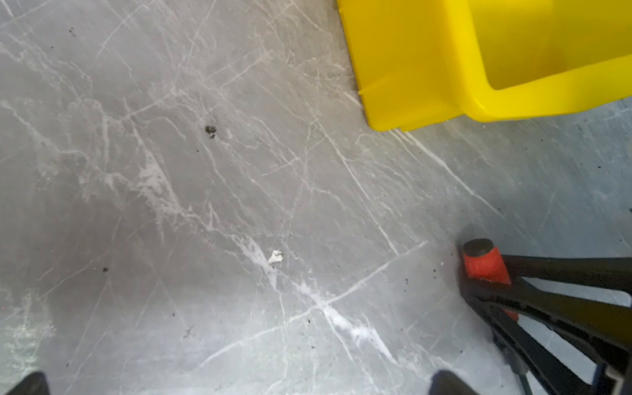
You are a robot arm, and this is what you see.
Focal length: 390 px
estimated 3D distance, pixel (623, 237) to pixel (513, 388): 13 centimeters
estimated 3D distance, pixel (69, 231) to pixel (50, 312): 3 centimeters
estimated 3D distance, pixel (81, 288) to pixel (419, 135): 19 centimeters
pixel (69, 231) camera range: 15 centimeters
